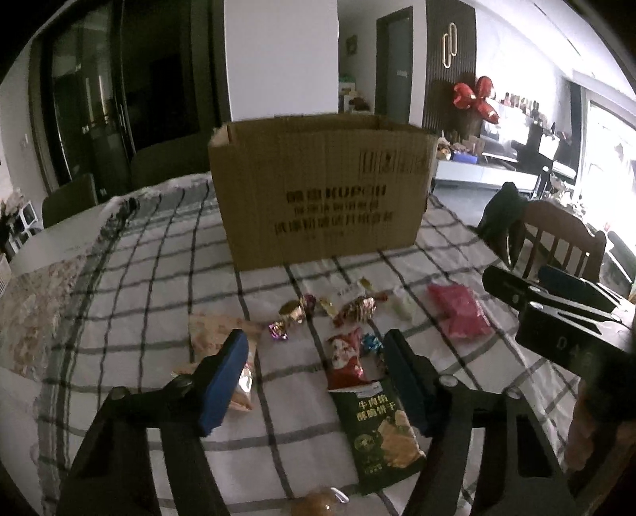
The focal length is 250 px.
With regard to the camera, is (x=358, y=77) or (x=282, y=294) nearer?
(x=282, y=294)

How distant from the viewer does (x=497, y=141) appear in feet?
6.751

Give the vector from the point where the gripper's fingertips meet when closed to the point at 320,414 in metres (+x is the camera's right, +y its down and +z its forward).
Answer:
(0.004, 0.075, 0.032)

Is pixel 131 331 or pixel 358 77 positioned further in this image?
pixel 358 77

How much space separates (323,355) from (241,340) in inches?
4.44

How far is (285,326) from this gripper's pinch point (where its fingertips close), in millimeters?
93

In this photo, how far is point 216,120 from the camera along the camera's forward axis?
1155 mm

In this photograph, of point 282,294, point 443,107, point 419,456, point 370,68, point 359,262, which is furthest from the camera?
point 370,68

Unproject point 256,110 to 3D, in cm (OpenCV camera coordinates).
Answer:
(-31.7, -86.5, 109.1)

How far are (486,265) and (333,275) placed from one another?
21.9 centimetres

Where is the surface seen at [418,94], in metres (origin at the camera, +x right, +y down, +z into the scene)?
(1.053, -1.787, 1.851)

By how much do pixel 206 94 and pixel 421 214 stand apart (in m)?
1.449

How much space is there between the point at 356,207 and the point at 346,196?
0.75 inches

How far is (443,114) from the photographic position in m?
1.900

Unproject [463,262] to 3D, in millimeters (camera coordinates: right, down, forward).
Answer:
(200, -11, 287)

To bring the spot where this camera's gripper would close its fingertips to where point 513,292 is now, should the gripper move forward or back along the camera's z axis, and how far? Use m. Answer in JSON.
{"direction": "back", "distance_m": 0.028}

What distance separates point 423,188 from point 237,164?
0.197 meters

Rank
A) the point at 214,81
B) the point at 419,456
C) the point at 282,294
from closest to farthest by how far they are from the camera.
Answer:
1. the point at 419,456
2. the point at 282,294
3. the point at 214,81

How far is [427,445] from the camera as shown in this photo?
13.3cm

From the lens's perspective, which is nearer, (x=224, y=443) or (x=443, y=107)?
(x=224, y=443)

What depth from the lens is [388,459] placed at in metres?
0.125

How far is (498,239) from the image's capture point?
1.241ft

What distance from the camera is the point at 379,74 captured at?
2463 millimetres

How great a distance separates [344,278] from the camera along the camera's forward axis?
0.272 metres

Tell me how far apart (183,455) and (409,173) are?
27.6 cm

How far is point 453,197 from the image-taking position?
2128mm

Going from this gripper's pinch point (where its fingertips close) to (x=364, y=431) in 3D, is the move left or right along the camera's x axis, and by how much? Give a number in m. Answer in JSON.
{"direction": "right", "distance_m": 0.035}
